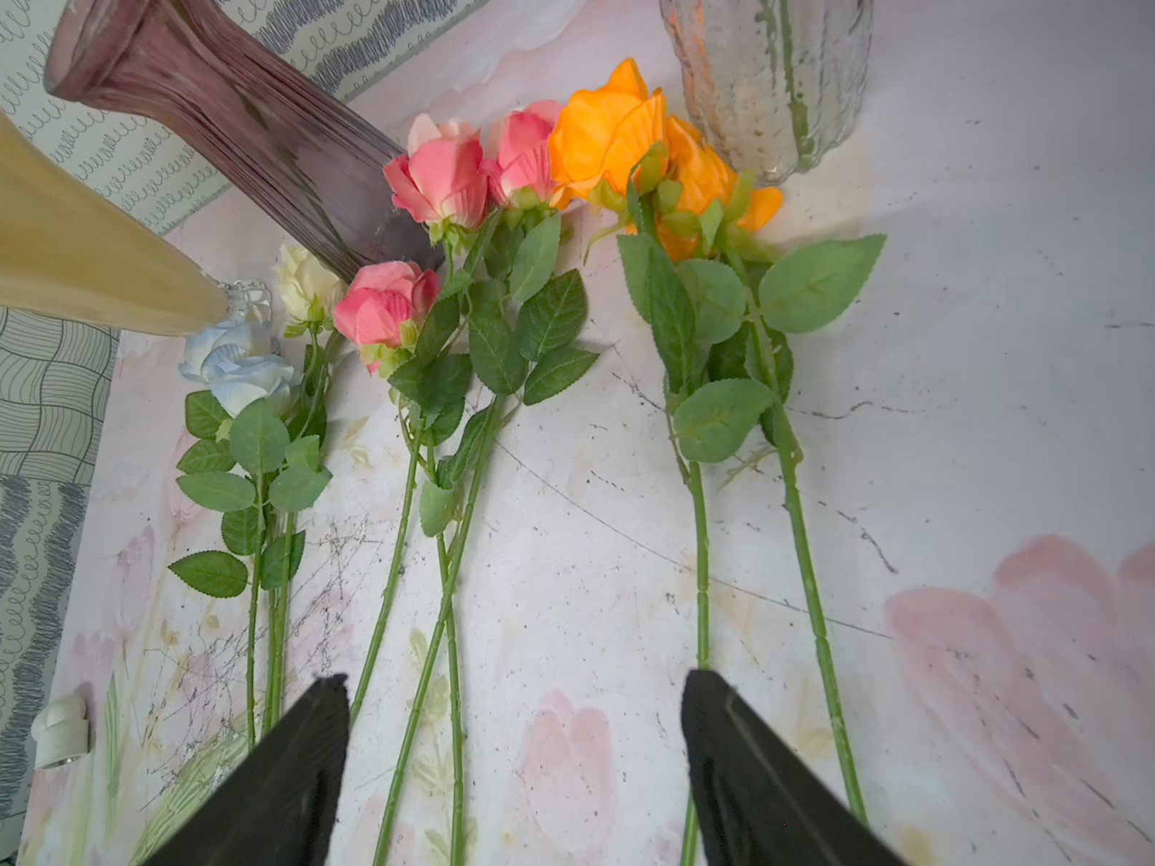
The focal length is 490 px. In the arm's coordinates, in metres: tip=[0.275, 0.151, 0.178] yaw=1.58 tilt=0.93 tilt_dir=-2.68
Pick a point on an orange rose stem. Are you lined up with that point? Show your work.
Orange rose stem: at (788, 449)
Spot straight below the gripper: (691, 645)
Error right in the picture ≈ 0.054 m
Error up in the picture ≈ 0.075 m
Picture right, in the arm's axes = (cos(yaw), sin(yaw)) = (cos(1.58), sin(1.58)) = (-0.009, 1.000)
Picture up, in the arm's axes = (-sin(yaw), cos(yaw)) = (-1.000, -0.009)
Move = error right × picture right + error up × picture up = 0.054 × (-0.009, 1.000) + 0.075 × (-1.000, -0.009) = (-0.075, 0.053) m
New position = tip + move = (0.275, 0.151) + (-0.075, 0.053) = (0.200, 0.204) m
Length of the move = √((-0.075)² + 0.053²) = 0.092 m
Lined up (within 0.02 m)? 0.092 ≥ 0.02, so no
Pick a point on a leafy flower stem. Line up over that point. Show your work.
Leafy flower stem: at (398, 548)
Spot straight below the gripper: (691, 645)
Error right in the picture ≈ -0.184 m
Error up in the picture ≈ 0.050 m
Picture right, in the arm's axes = (cos(yaw), sin(yaw)) = (cos(1.58), sin(1.58)) = (-0.009, 1.000)
Picture up, in the arm's axes = (-sin(yaw), cos(yaw)) = (-1.000, -0.009)
Move = error right × picture right + error up × picture up = -0.184 × (-0.009, 1.000) + 0.050 × (-1.000, -0.009) = (-0.048, -0.184) m
New position = tip + move = (0.275, 0.151) + (-0.048, -0.184) = (0.227, -0.033) m
Length of the move = √((-0.048)² + (-0.184)²) = 0.190 m
Already lined up (within 0.02 m)? 0.190 ≥ 0.02, so no
